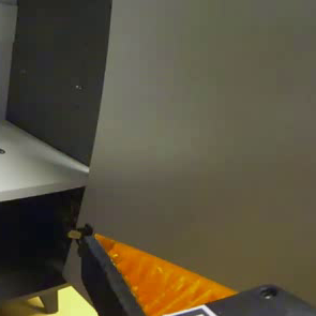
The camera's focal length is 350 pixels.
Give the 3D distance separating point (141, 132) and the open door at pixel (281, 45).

~7.1 inches.

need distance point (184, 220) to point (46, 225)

~10.3 inches.

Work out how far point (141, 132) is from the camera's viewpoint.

~14.7 inches.

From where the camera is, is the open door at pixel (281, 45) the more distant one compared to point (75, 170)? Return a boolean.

False

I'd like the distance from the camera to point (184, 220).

~14.0 inches.

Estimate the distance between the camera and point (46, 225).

~20.4 inches.

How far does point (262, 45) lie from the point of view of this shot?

~10.6 inches.

